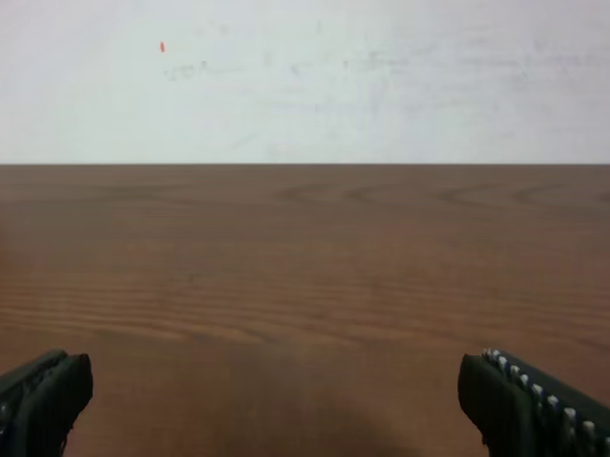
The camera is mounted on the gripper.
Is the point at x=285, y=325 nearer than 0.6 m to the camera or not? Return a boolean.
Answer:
True
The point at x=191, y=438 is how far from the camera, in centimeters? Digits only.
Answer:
25.2
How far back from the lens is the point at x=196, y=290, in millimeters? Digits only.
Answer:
372
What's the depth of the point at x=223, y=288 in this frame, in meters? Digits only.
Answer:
0.375
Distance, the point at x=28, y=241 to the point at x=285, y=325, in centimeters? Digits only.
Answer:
31.6
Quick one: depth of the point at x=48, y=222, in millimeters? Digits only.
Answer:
473
